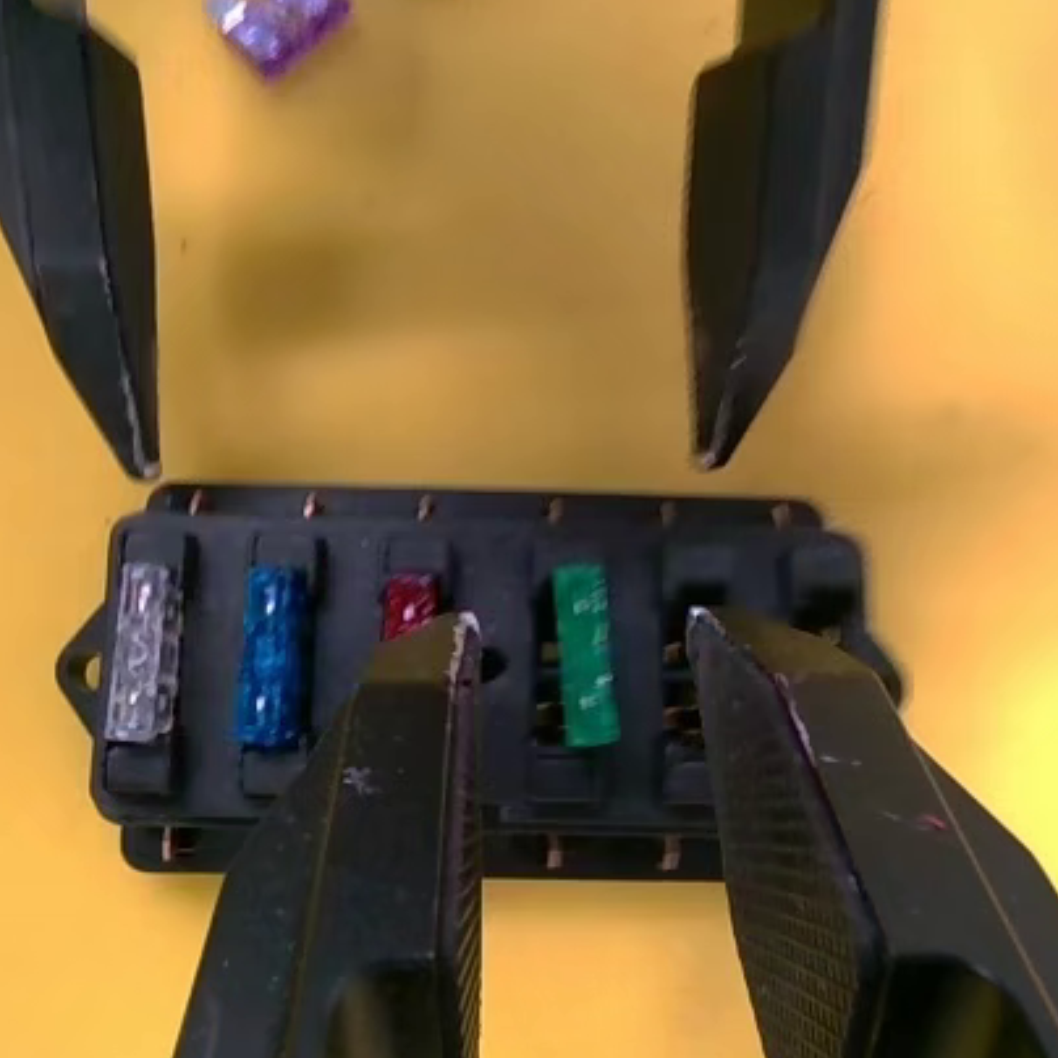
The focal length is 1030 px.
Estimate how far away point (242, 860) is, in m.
0.065
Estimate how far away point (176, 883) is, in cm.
13.7
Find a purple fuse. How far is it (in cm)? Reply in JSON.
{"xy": [273, 14], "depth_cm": 15.9}
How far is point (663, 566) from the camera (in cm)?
12.2
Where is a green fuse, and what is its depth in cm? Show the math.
Pixel: (582, 656)
Endpoints: (578, 563), (592, 743)
Size in the image = sqrt((592 - 578)^2 + (743 - 563)^2) = 181 px
Actual size: about 2.1 cm
Distance = focal length * actual size / size in the image = 1030 * 2.1 / 181 = 12.0 cm
